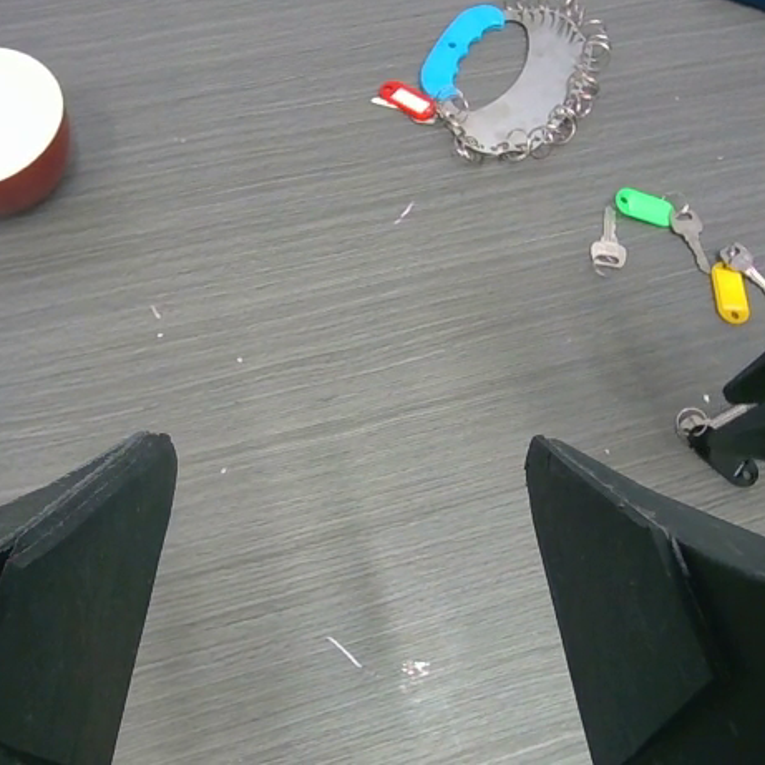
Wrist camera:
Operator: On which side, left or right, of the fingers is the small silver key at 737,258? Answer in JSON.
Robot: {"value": "right"}
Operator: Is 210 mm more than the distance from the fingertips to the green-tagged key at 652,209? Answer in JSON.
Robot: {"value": false}
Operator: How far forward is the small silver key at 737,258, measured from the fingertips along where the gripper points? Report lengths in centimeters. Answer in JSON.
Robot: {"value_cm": 27.2}
